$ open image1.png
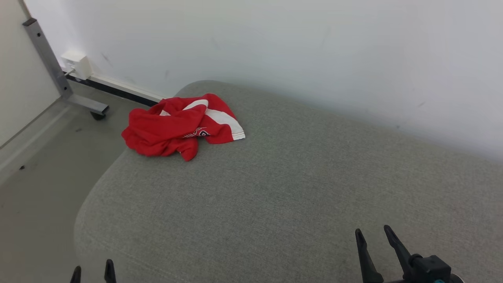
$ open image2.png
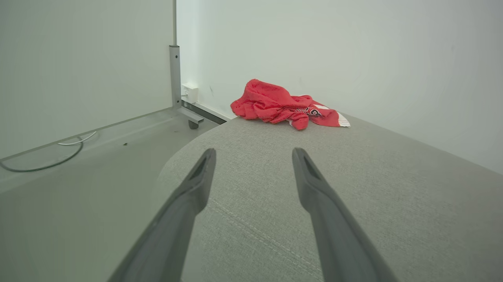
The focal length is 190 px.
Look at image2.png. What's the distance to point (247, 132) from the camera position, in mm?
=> approx. 385 millimeters
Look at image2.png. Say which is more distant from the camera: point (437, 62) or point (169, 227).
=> point (437, 62)
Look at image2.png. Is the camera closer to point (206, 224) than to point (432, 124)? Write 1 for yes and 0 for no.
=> 1
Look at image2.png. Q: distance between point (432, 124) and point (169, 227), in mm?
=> approx. 815 millimeters
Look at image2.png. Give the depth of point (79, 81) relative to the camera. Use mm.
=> approx. 613 millimeters
